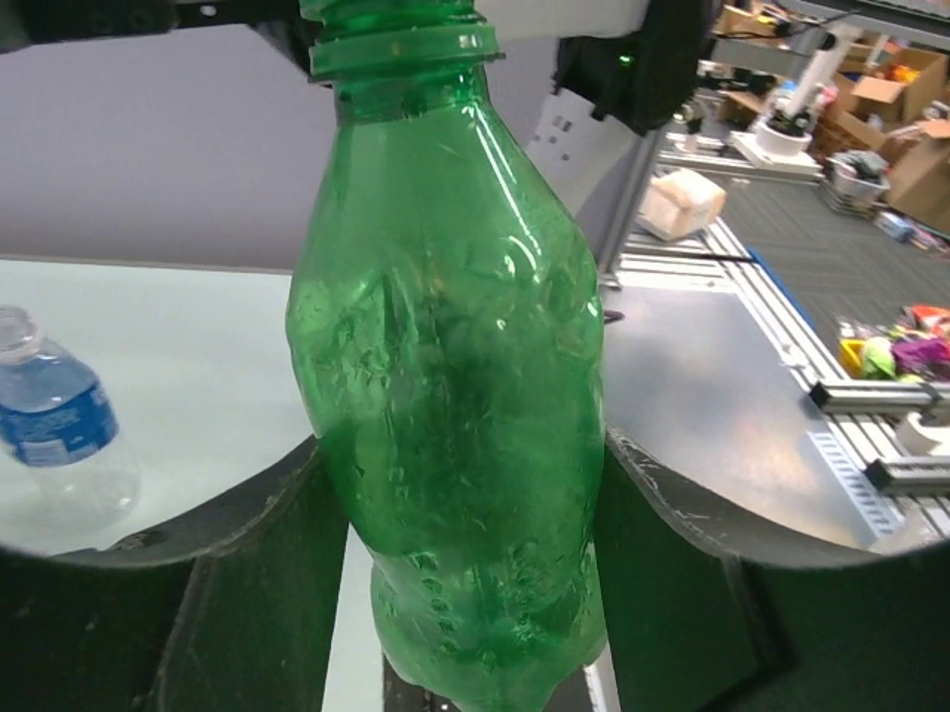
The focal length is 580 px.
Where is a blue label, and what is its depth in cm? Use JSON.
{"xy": [61, 436], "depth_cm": 38.8}
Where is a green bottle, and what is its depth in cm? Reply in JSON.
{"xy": [447, 319], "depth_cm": 9.4}
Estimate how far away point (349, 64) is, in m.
0.090
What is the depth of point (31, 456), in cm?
39.0
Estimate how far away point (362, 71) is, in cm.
9.1
